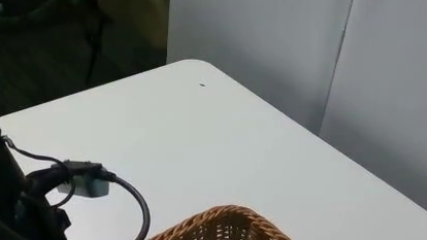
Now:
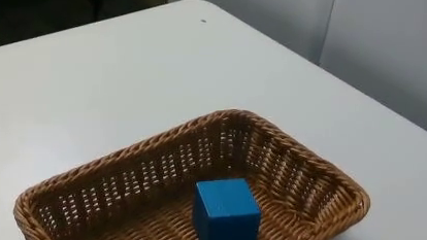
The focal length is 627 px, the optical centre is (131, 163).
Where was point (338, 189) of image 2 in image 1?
out of view
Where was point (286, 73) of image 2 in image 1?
[286, 147]
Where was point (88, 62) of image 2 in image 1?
[82, 137]
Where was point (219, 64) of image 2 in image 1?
[217, 137]
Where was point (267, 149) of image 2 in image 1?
out of view
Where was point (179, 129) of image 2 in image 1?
[174, 230]
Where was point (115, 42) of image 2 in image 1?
[110, 113]
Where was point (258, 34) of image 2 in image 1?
[257, 100]
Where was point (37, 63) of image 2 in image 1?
[30, 140]
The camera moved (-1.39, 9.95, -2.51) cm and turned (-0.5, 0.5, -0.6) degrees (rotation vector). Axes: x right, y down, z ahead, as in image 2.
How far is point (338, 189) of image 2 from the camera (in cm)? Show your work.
Same point in image 1: out of view, so can't triangulate
Depth by eye: about 61.0 cm
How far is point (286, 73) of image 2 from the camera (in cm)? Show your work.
Same point in image 1: (286, 147)
Lens distortion: small
With the camera's turn undone = (286, 147) rotated by (0.5, -0.5, 0.6) degrees = (280, 143)
Shift in y = 143 - 73 = 70 px
Pixels from centre = 143 - 163 = -20 px
Depth = (focal length * move down - pixels from centre * move ahead) / shift = (627 * 9.95 - (-20) * (-2.51)) / 70 = (6238.65 - 50.2) / 70 = 6188.45 / 70 = 88.4 cm
